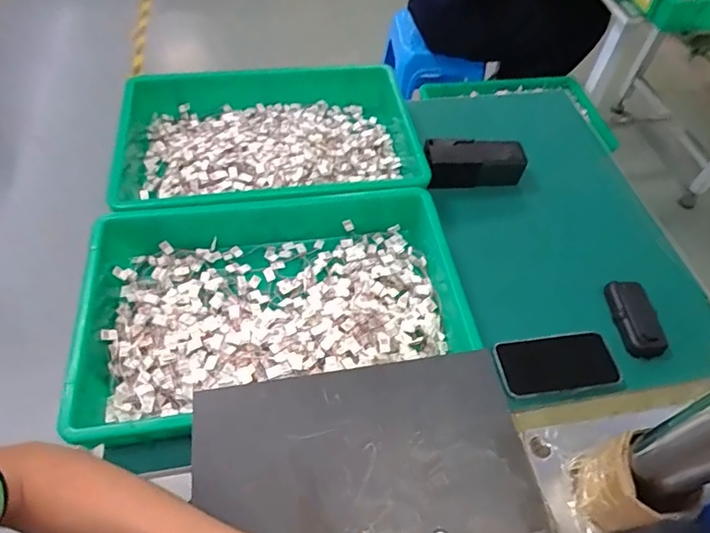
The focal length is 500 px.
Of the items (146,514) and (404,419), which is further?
(404,419)

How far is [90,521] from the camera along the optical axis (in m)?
0.368

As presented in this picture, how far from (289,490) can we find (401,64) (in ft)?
4.921

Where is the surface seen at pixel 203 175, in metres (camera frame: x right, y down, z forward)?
(-0.223, -0.133, 0.738)

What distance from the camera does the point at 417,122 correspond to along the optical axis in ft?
3.415

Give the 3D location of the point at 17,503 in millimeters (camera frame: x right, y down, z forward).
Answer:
(-259, 182, 386)

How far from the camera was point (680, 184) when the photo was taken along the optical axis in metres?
1.910

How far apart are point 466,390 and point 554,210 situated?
0.412 meters

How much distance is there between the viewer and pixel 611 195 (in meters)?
0.771

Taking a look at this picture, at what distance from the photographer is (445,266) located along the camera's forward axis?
27.29 inches

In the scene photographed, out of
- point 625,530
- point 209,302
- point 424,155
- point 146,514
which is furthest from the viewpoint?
point 424,155

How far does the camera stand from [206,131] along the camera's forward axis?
0.812 m

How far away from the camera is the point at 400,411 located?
49.0cm

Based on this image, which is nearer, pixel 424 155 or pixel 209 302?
pixel 209 302

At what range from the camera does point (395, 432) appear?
0.477 metres

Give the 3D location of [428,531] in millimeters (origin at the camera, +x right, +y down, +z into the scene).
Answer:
(63, 224, 426)

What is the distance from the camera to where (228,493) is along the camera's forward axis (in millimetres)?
436

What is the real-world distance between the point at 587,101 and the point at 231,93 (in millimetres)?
1019

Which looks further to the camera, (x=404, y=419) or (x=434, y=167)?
(x=434, y=167)

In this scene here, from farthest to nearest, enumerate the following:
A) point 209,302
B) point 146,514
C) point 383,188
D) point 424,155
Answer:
1. point 424,155
2. point 383,188
3. point 209,302
4. point 146,514

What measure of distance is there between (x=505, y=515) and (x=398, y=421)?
120 mm

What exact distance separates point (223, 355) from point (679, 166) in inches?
76.66

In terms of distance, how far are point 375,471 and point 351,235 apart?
360 millimetres
